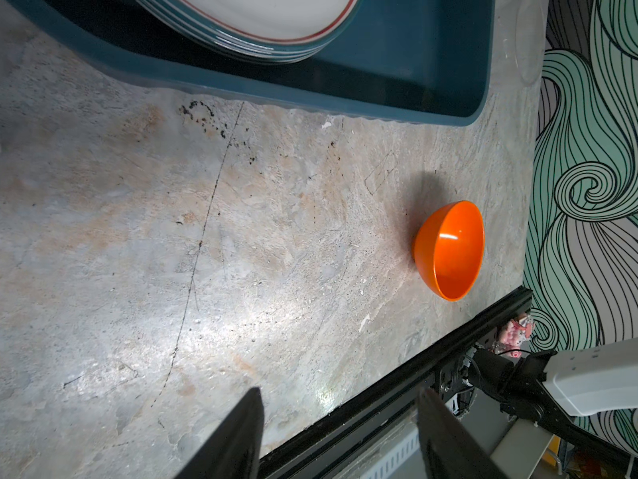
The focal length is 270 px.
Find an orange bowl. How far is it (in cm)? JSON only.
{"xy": [447, 246], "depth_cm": 36.6}
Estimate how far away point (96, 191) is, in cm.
16.0
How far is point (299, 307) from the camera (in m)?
0.258
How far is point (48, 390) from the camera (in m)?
0.159
